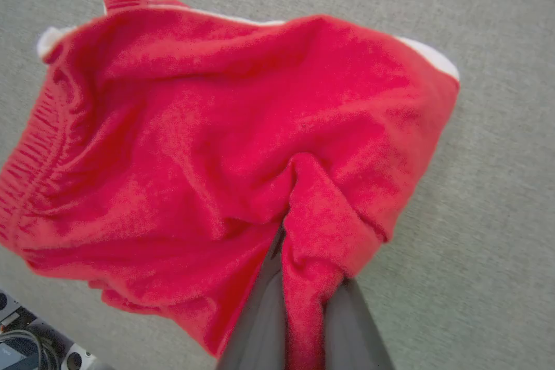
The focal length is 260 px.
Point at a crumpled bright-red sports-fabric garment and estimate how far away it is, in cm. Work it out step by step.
Position in the image: (182, 130)
Edges: (183, 328), (250, 20)
Span in pixels = √((250 - 183)² + (328 - 20)²) = 315 px
Actual span ≈ 14.5 cm
Depth = focal length · actual span / span in pixels = 260 · 14.5 / 315 = 12.0 cm
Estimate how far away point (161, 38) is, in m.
0.12
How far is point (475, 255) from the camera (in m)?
0.12
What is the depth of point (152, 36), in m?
0.12
